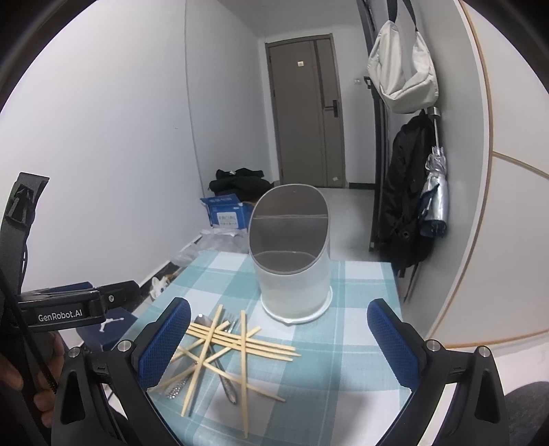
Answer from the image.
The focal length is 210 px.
* **depth margin point x=365, y=238 over point x=393, y=164:** 87.6 cm
* **the holder at pixel x=292, y=268 distance from viewpoint:** 26.8 cm
* **estimated depth of the chopsticks at pixel x=237, y=343:** 27.1 cm
* **estimated depth of point x=185, y=139:** 118.9 cm
* **depth reading for point x=206, y=374:** 22.9 cm
* **sensor-to-point x=192, y=142 distance:** 125.6 cm
* **Euclidean the chopsticks at pixel x=237, y=343–the holder at pixel x=292, y=268:** 13.5 cm
